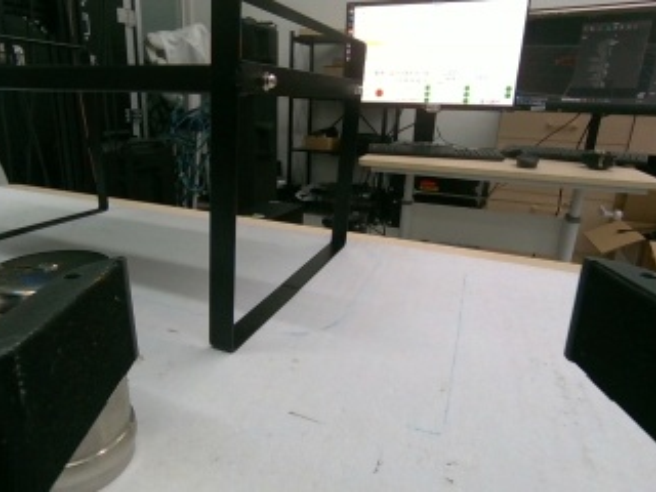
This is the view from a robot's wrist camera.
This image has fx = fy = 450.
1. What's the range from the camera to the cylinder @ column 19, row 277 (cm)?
It's 13.5cm away.
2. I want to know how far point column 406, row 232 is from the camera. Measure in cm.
178.6cm from the camera.
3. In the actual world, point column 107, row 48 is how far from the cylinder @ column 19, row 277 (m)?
Straight line: 2.511m.
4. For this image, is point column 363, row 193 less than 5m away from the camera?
Yes.
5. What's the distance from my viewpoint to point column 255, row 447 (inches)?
Looks like 7.0in.
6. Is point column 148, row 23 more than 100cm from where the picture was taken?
Yes.
